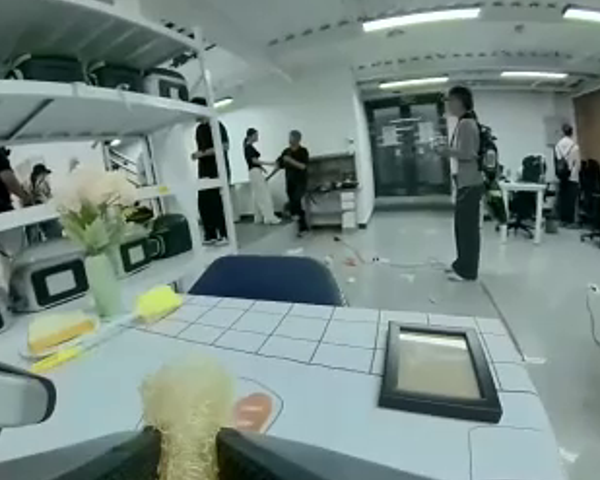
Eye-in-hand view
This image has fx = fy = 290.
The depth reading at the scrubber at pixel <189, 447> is 0.08 m.
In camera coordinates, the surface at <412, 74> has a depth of 5.01 m.
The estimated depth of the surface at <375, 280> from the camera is 2.85 m.
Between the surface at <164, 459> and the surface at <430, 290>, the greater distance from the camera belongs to the surface at <430, 290>.
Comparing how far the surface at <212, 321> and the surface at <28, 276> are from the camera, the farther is the surface at <28, 276>.
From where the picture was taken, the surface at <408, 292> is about 2.57 m away.
